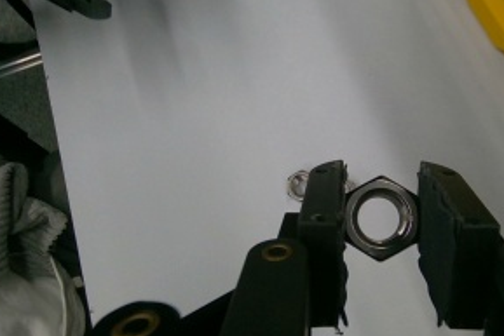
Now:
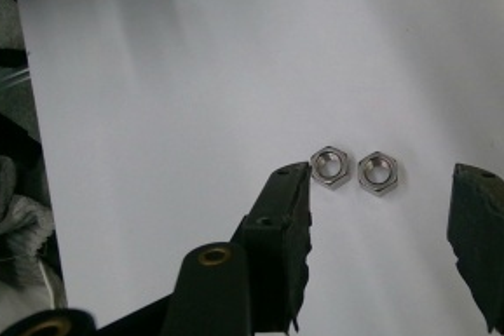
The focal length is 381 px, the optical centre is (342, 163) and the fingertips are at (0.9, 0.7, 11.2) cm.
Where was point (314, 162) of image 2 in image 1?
[290, 183]
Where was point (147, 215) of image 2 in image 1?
[152, 221]
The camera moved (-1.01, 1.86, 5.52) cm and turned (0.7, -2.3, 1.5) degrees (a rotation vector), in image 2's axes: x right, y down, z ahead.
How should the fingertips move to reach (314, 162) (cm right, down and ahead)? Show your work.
In image 1: (290, 183)
Lens distortion: small
Without the rotation = (290, 183) rotated by (-0.7, 2.3, -1.5) degrees = (306, 189)
Shift in y = 189 - 162 = 27 px
Pixels from centre = 189 - 163 = 26 px
Depth = (focal length * move down - pixels from centre * move ahead) / shift = (381 * 1.86 - 26 * 5.52) / 27 = (708.66 - 143.52) / 27 = 565.14 / 27 = 20.9 cm
Right of the camera = (x - centre x) * depth / focal length = (314 - 342) * 20.9 / 381 = -1.5 cm
Down from the camera = (y - centre y) * depth / focal length = (162 - 163) * 20.9 / 381 = -0.1 cm
Offset = (right, down, depth) - fingertips = (-1.5, -0.1, 20.9) - (0.9, 0.7, 11.2) = (-2.4, -0.8, 9.7) cm
Would the fingertips close on that exact spot? no
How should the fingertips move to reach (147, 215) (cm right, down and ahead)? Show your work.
In image 1: (152, 221)
Lens distortion: small
Without the rotation = (152, 221) rotated by (-0.7, 2.3, -1.5) degrees = (172, 229)
Shift in x = 172 - 147 = 25 px
Pixels from centre = 172 - 342 = -170 px
Depth = (focal length * move right - pixels from centre * move ahead) / shift = (381 * (-1.01) - (-170) * 5.52) / 25 = (-384.81 - (-938.4)) / 25 = 553.59 / 25 = 22.1 cm
Right of the camera = (x - centre x) * depth / focal length = (147 - 342) * 22.1 / 381 = -11.3 cm
Down from the camera = (y - centre y) * depth / focal length = (215 - 163) * 22.1 / 381 = 3.0 cm
Offset = (right, down, depth) - fingertips = (-11.3, 3.0, 22.1) - (0.9, 0.7, 11.2) = (-12.2, 2.3, 10.9) cm
Would the fingertips close on that exact spot? no
